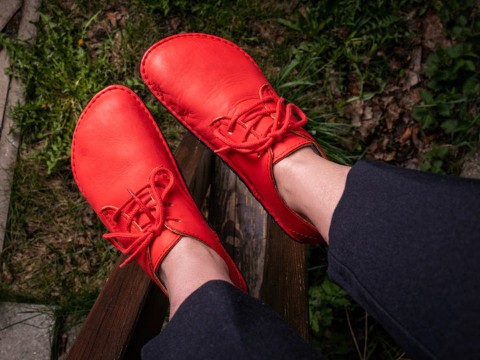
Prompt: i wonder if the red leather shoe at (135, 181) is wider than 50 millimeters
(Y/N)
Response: Y

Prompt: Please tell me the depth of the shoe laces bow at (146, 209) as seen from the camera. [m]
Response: The distance from the camera to the shoe laces bow at (146, 209) is 0.378 meters.

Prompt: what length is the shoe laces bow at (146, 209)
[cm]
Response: Taking its longest dimension, the shoe laces bow at (146, 209) measures about 10.3 centimeters.

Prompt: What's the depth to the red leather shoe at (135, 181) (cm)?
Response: From the lens, the red leather shoe at (135, 181) is about 40.8 centimeters away.

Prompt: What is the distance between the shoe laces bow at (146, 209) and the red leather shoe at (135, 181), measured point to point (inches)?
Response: Measured point to point, the shoe laces bow at (146, 209) and the red leather shoe at (135, 181) are 1.7 inches apart.

